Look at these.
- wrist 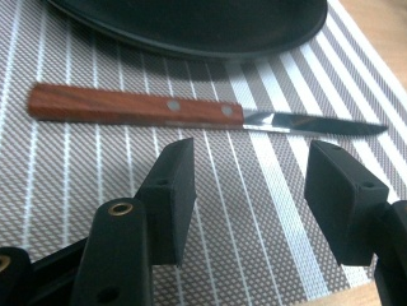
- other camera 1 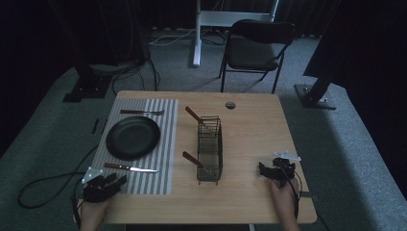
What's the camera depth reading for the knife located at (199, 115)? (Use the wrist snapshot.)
13.8cm
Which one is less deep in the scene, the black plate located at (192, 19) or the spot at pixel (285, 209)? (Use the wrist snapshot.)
The spot at pixel (285, 209)
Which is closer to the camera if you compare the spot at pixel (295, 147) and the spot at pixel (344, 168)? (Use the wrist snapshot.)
The spot at pixel (344, 168)
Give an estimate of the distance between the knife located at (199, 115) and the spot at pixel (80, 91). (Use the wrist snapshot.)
5.5cm
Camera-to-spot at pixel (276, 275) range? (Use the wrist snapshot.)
11.3cm
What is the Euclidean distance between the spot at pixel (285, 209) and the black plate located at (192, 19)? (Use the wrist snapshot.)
13.3cm
